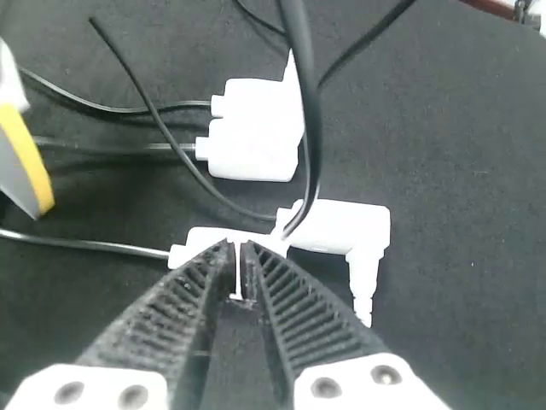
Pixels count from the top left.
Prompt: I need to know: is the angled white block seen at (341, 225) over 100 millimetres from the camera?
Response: Yes.

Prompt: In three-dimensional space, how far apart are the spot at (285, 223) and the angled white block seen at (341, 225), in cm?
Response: About 2.8 centimetres.

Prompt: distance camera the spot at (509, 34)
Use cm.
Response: It's about 31.6 centimetres away.

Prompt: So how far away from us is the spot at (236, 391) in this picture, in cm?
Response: I'd estimate 17.5 centimetres.

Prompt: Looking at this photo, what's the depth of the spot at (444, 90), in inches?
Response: Its depth is about 10.9 inches.

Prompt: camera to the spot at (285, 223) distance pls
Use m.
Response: About 0.193 metres from the camera.

